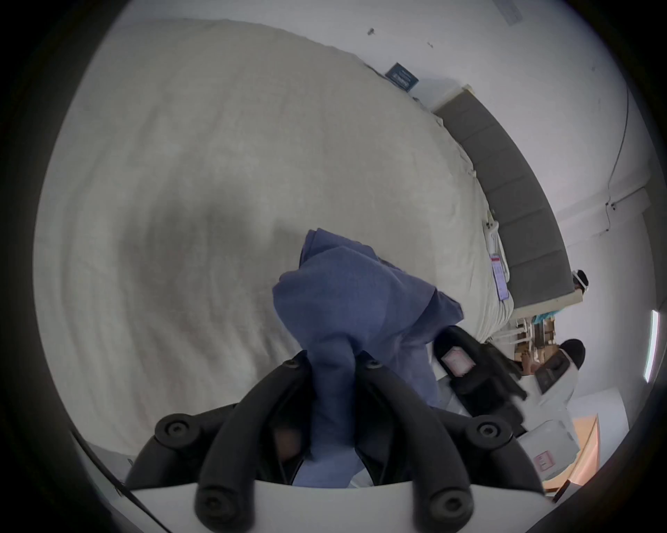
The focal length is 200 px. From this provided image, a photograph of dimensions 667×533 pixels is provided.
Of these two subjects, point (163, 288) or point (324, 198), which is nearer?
point (163, 288)

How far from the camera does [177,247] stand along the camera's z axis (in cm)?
11.8

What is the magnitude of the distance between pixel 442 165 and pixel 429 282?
41.7cm

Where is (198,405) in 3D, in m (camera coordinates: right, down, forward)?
(-0.101, 0.103, 0.098)

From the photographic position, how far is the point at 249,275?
14.7 cm

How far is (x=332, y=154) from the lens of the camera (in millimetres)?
234

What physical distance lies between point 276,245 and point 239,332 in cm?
7.9

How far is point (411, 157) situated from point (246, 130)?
1.137ft

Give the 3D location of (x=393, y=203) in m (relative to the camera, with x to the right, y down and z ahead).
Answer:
(0.090, -0.098, 0.281)

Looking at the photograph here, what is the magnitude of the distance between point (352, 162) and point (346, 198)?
0.070 m

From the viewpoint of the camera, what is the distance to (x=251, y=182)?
0.164 meters

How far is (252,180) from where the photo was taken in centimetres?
16.5

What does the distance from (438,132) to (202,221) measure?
0.908 meters

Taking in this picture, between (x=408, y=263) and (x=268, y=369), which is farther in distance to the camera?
(x=408, y=263)

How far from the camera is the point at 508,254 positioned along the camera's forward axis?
563 mm

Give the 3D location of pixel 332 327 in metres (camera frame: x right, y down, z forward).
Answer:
(-0.001, 0.032, 0.101)

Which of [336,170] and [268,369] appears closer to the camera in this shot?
[268,369]

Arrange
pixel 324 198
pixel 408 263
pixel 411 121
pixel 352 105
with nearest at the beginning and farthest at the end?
pixel 324 198, pixel 408 263, pixel 352 105, pixel 411 121

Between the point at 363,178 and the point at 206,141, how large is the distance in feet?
0.670

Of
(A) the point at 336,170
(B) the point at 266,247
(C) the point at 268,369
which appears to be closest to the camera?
(C) the point at 268,369

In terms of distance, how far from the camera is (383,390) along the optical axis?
0.069 metres

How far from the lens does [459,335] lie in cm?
15.4

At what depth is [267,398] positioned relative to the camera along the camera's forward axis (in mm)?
61
